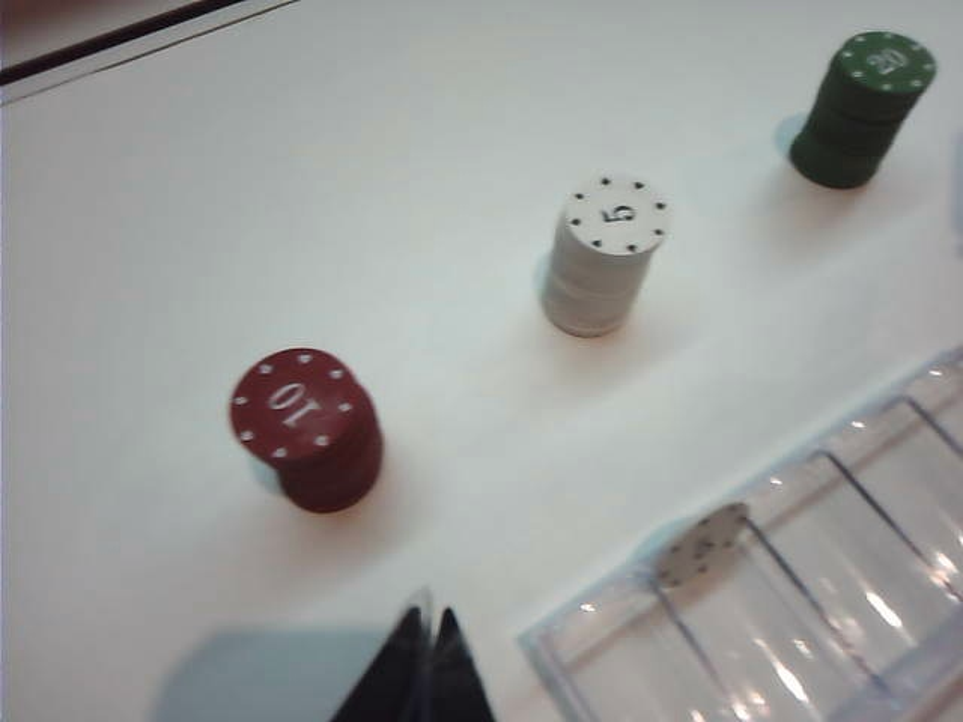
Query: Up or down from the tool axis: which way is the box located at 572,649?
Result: Down
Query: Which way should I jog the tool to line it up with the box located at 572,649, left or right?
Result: Right
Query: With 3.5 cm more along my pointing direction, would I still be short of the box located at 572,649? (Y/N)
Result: Y
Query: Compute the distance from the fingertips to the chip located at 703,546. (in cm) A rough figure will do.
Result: 15 cm
